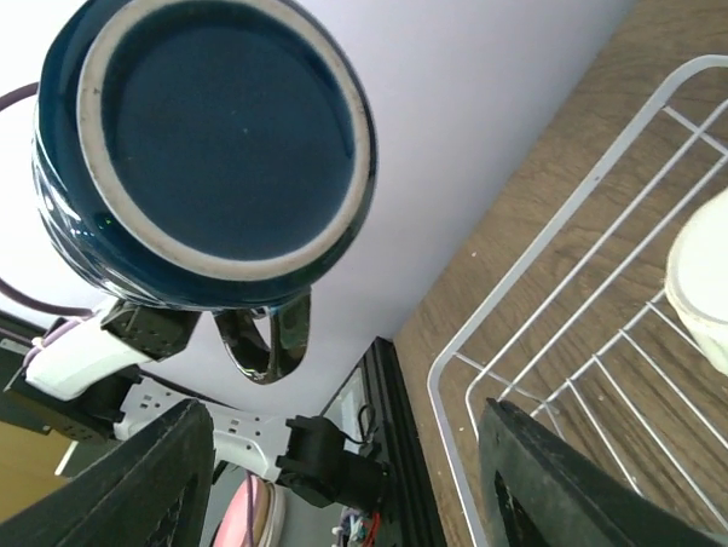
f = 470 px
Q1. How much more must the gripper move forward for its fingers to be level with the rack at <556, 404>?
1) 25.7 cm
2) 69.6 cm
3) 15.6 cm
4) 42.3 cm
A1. 1

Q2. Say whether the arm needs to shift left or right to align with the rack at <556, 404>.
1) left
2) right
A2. 2

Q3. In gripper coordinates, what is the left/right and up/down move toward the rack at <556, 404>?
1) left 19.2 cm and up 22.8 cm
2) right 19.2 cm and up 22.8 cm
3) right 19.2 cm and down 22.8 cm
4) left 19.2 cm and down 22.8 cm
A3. 3

